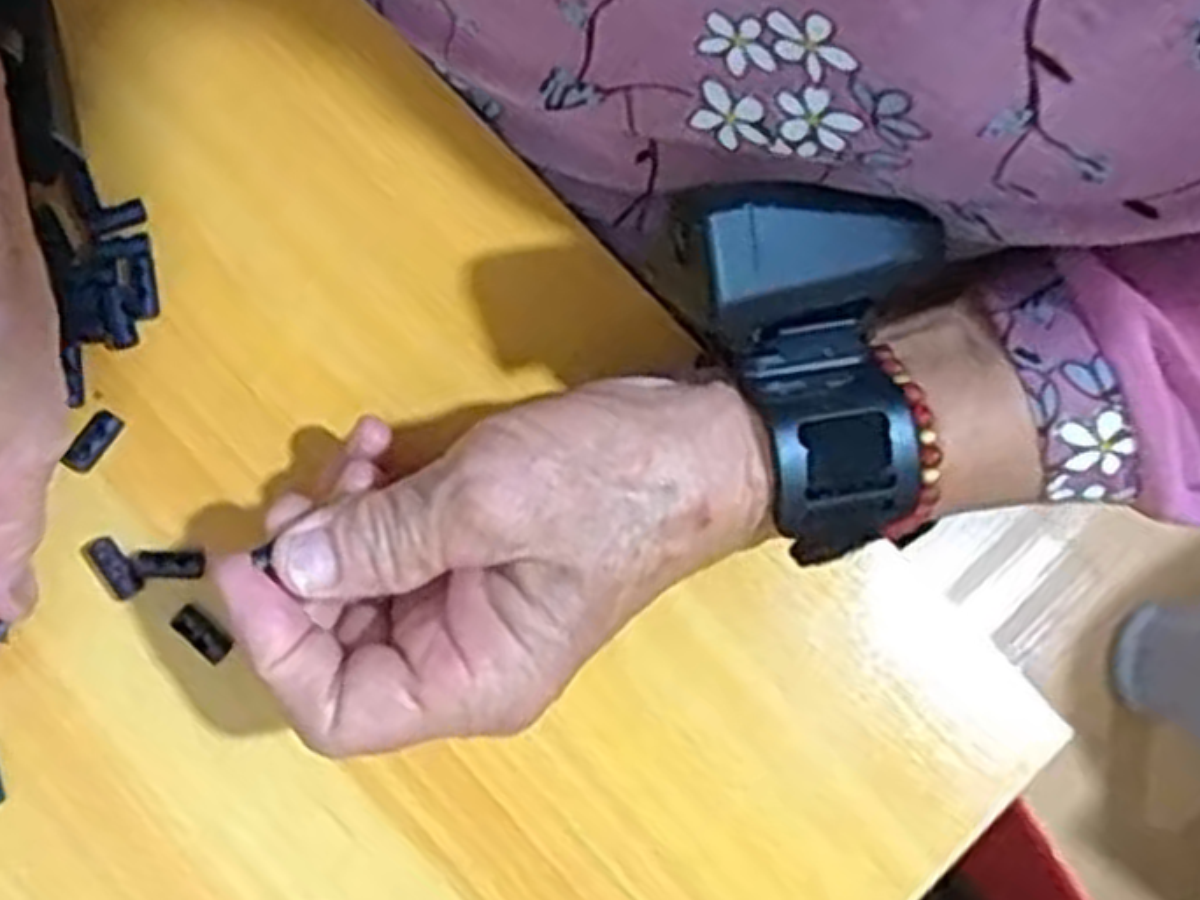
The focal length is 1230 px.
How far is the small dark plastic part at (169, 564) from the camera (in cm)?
35.5
